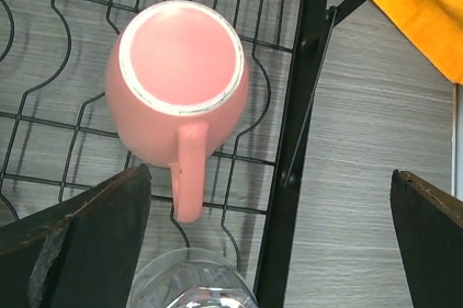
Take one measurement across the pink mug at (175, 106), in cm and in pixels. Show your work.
Physical span: about 6.7 cm
Endpoints: (106, 77), (232, 130)
Apparent span = sqrt((232 - 106)^2 + (130 - 77)^2) = 137 px
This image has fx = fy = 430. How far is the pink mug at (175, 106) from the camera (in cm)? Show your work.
Depth = focal length * physical span / apparent span = 430 * 6.7 / 137 = 21.0 cm
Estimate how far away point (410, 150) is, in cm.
37.9
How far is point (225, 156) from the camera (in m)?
0.319
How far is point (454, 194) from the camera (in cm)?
38.7
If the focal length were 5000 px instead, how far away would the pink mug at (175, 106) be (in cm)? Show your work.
Depth = focal length * physical span / apparent span = 5000 * 6.7 / 137 = 244.5 cm
